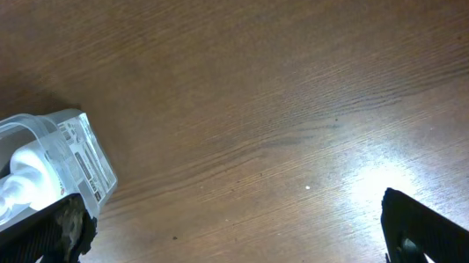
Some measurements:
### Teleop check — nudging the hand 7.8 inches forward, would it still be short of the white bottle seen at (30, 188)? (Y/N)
N

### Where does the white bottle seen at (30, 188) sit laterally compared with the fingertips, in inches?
6.5 inches to the left

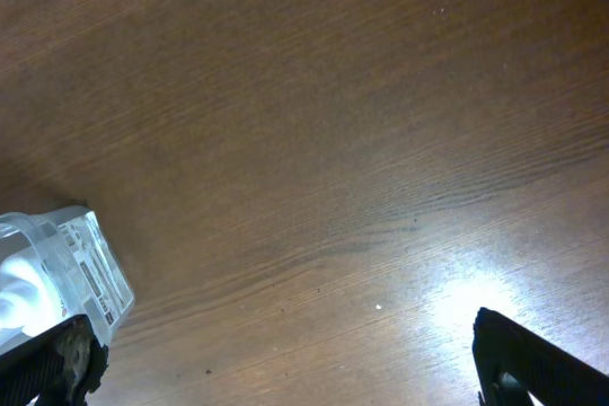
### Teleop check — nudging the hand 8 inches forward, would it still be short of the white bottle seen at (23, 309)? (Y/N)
N

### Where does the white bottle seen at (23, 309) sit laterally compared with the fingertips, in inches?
6.6 inches to the left

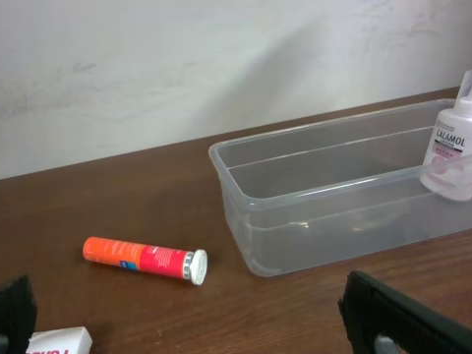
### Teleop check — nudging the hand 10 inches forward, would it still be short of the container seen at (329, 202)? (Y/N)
N

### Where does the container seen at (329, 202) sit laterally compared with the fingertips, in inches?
4.6 inches to the right

